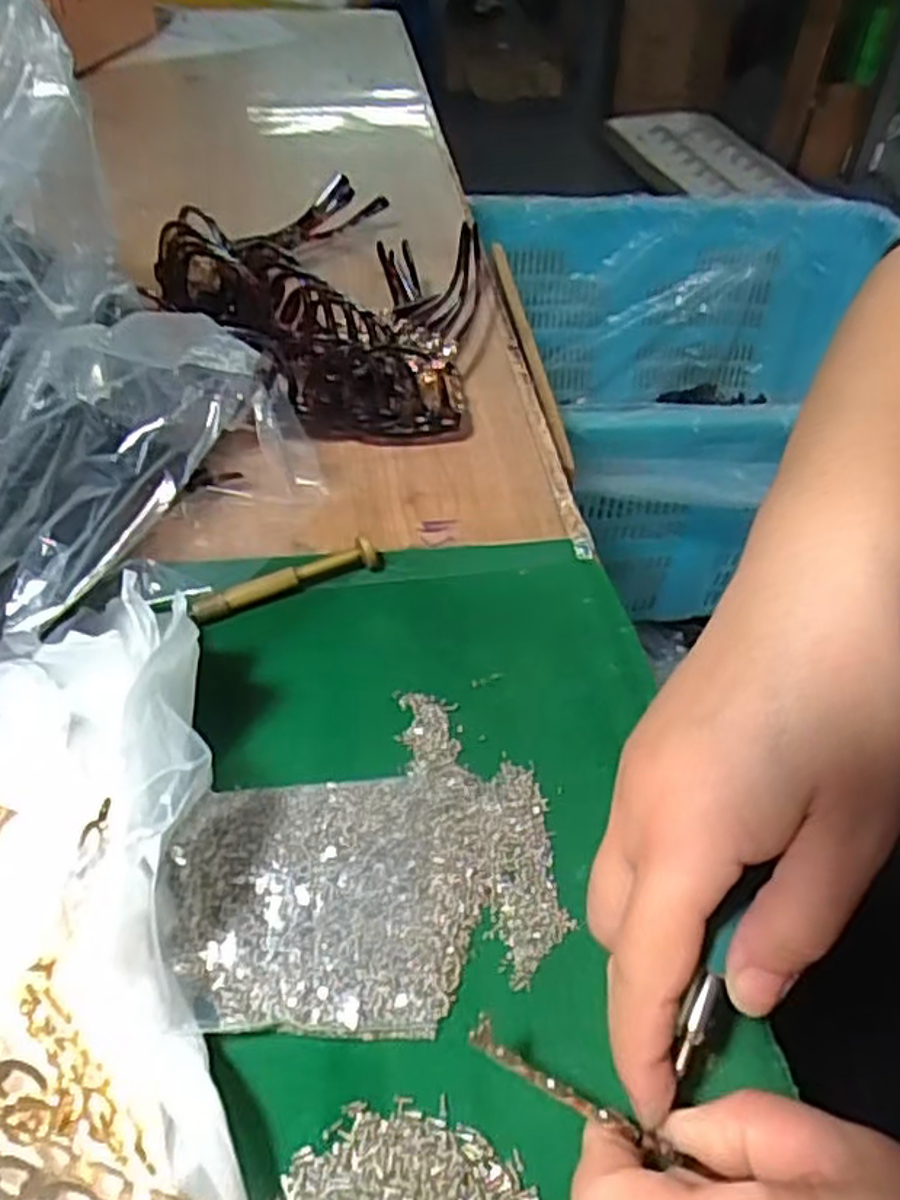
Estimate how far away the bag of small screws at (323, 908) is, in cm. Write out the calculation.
Opposite edges: (164, 902), (483, 902)
Physical span ≈ 10.0 cm
Apparent span = 483 - 164 = 319 px
Focal length ≈ 880 px
Distance from the camera = focal length × physical span / apparent span = 880 × 10.0 / 319 = 27.6 cm
